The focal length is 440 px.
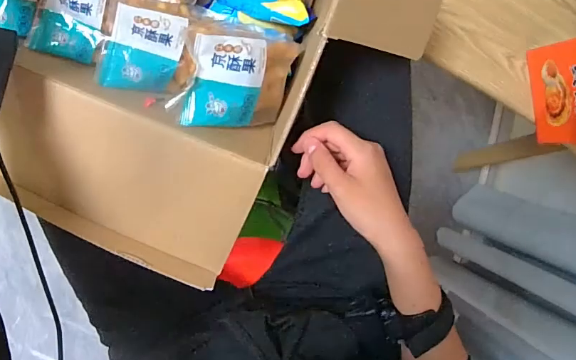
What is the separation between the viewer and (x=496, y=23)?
56.1 centimetres

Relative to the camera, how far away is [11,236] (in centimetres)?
110.3

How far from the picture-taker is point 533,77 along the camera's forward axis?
554 millimetres

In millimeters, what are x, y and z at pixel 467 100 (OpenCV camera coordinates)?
(562, -221, 1255)

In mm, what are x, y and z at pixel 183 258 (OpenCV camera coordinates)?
(-92, 72, 383)

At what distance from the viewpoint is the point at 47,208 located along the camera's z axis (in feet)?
1.182

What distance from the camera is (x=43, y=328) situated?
118.3 centimetres

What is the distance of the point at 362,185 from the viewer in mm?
337

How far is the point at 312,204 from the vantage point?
487 mm

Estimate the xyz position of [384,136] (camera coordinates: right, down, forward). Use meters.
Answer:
(0.102, -0.043, 0.449)

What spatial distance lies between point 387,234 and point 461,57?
0.345 meters

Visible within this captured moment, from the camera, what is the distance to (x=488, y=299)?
842 millimetres

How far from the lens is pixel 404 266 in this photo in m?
0.344
